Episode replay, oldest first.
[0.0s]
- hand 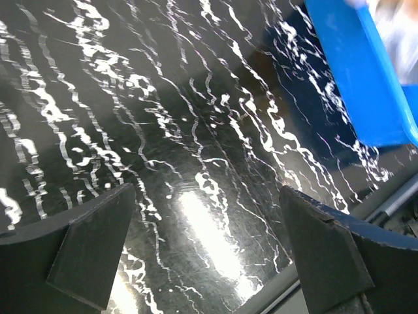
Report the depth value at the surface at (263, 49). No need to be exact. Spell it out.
forty-eight centimetres
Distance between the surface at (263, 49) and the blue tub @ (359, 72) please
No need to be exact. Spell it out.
seventeen centimetres
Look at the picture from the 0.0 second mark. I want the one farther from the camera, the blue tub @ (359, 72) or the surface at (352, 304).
the blue tub @ (359, 72)
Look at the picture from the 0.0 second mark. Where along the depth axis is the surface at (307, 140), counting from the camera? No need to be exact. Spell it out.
forty-six centimetres
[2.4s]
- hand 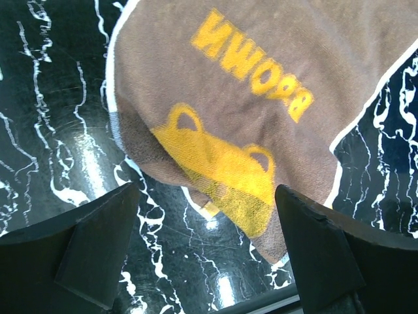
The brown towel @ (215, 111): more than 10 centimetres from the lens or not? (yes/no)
yes
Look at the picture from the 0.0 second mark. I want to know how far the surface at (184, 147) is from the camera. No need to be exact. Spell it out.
forty-one centimetres
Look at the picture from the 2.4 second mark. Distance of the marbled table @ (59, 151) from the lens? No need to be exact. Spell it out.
twenty-two centimetres
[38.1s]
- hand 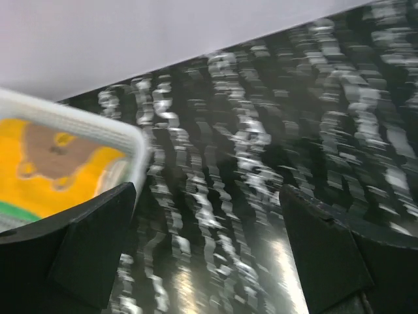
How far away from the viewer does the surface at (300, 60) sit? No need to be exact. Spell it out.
forty-nine centimetres
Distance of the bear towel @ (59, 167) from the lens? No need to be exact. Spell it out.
forty centimetres
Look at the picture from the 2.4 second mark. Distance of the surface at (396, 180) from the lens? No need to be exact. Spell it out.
thirty-three centimetres
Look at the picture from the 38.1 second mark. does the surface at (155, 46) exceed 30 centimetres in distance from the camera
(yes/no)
yes
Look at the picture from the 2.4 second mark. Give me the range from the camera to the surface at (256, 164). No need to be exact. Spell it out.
twenty-four centimetres
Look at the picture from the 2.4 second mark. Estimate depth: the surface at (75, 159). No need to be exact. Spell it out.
twenty-three centimetres
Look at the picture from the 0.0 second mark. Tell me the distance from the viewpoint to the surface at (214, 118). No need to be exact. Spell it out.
forty-three centimetres
